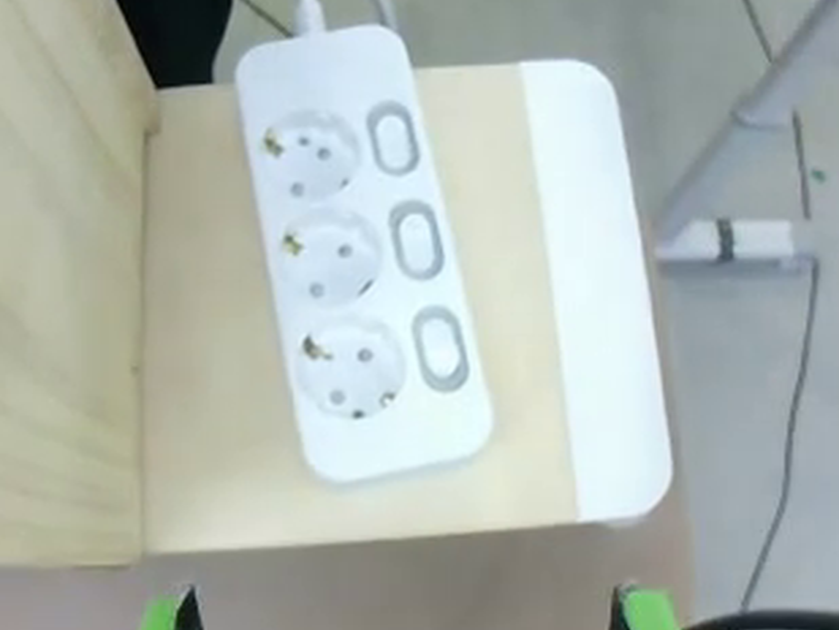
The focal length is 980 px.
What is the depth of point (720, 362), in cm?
138.0
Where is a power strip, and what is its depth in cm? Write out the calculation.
Pixel: (384, 365)
Edge pixels: (271, 272), (451, 232)
Apparent span = sqrt((451 - 271)^2 + (272 - 232)^2) = 184 px
Real span ≈ 6.8 cm
Depth = focal length * real span / apparent span = 980 * 6.8 / 184 = 36.2 cm
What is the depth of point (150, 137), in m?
0.406
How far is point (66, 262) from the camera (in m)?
0.289
